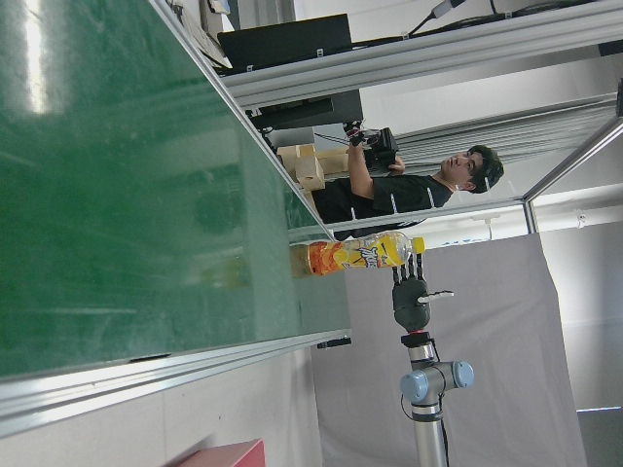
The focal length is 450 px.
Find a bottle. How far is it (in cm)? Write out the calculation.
Pixel: (348, 255)
Edges: (363, 238), (367, 267)
Size in the image = √((367 − 363)² + (267 − 238)²) = 29 px
Real size ≈ 6.0 cm
Distance = focal length × real size ÷ size in the image = 450 × 6.0 ÷ 29 = 93.1 cm
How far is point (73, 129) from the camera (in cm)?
20.6
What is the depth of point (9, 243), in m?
0.162
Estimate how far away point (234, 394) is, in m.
0.914
